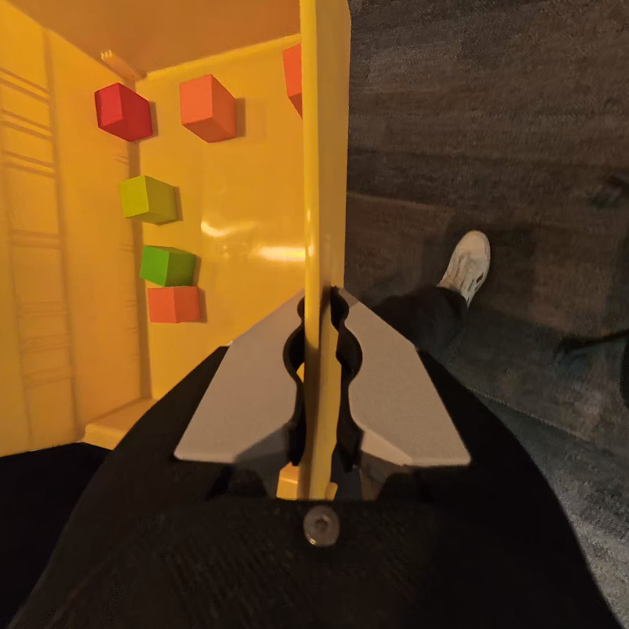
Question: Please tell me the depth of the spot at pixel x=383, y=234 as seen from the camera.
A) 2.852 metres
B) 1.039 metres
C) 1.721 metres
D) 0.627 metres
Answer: B

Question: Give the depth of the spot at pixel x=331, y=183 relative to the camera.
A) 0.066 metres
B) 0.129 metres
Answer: B

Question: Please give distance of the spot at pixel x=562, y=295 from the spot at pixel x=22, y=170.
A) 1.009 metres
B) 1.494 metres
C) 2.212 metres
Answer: A

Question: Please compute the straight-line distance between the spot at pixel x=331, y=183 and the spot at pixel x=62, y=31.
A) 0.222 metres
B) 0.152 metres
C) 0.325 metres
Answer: A

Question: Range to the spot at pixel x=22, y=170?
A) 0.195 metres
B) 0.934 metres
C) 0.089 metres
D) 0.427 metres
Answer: A

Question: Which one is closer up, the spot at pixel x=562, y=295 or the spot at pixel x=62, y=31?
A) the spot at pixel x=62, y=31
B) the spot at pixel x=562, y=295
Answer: A

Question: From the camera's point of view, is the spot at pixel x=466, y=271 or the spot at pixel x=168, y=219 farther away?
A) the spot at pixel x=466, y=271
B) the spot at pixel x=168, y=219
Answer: A

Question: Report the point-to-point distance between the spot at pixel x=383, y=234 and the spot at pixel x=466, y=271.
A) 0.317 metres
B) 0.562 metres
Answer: A

